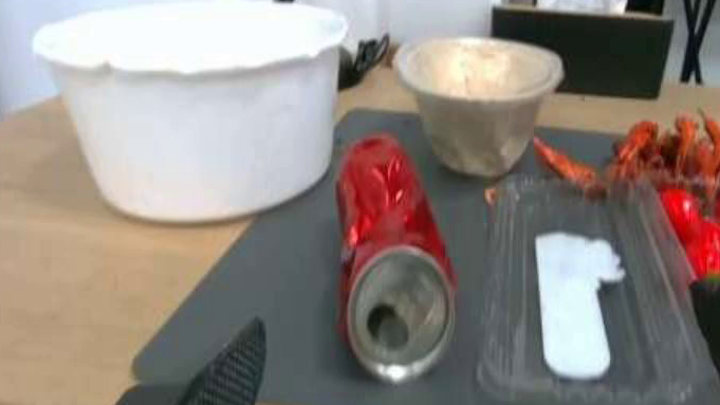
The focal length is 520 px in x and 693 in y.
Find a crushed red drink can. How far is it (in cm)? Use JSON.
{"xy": [399, 282], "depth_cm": 24.8}
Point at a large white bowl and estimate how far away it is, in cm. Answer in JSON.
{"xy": [201, 103], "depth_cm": 33.5}
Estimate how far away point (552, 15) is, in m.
0.647
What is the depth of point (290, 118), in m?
0.377
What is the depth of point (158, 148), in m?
0.348
